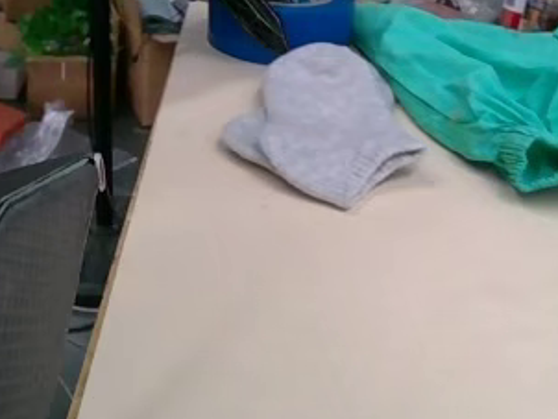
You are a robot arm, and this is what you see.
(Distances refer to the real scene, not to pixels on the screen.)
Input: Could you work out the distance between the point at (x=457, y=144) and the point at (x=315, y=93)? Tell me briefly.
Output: About 9.7 centimeters, straight-line.
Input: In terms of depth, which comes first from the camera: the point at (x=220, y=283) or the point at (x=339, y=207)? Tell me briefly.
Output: Looks like the point at (x=220, y=283).
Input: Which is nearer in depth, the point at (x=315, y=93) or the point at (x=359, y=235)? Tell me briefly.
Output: That's the point at (x=359, y=235).
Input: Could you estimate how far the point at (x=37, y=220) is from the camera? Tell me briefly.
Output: Maybe 8.2 centimeters.
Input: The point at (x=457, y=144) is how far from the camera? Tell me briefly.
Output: 43.9 centimeters or so.
